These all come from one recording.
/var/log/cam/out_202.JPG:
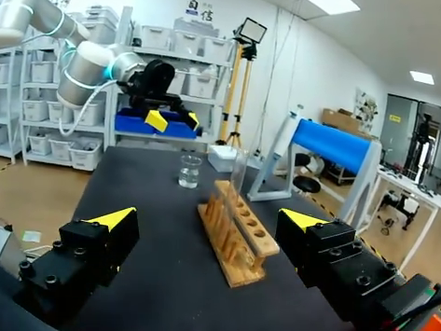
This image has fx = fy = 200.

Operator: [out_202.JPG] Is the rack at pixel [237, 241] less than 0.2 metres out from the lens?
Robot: no
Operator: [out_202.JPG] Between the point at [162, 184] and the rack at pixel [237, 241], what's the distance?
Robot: Straight line: 0.34 metres.
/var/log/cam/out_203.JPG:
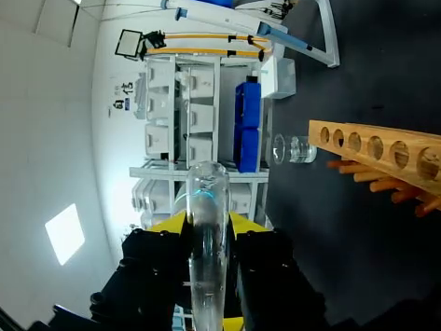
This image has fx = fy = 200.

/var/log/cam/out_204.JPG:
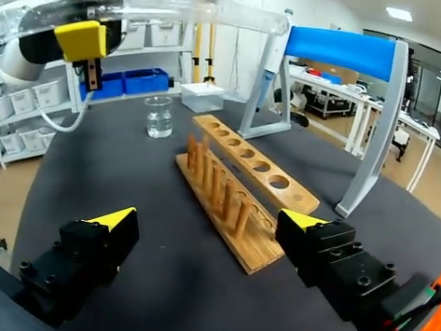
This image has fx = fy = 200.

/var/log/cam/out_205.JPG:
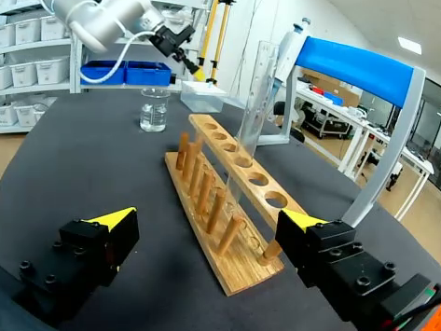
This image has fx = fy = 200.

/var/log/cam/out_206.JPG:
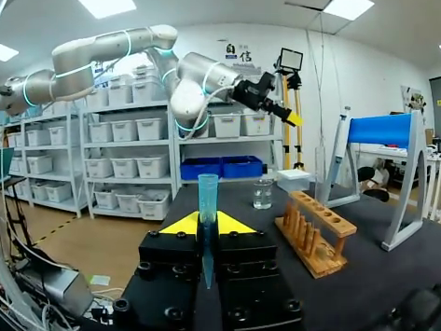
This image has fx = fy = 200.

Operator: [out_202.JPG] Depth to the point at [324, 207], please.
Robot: Looks like 2.24 metres.
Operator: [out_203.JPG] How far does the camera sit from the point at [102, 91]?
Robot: That's 2.15 metres.
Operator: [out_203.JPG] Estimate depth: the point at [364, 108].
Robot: Close to 0.23 metres.
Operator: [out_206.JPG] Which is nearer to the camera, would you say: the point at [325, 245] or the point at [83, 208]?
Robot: Closer: the point at [325, 245]
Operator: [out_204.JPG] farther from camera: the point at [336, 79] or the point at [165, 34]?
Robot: Looks like the point at [336, 79].
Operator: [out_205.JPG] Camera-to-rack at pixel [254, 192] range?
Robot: 0.17 metres or so.
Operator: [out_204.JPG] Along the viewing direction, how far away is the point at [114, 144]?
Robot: It's 0.40 metres away.
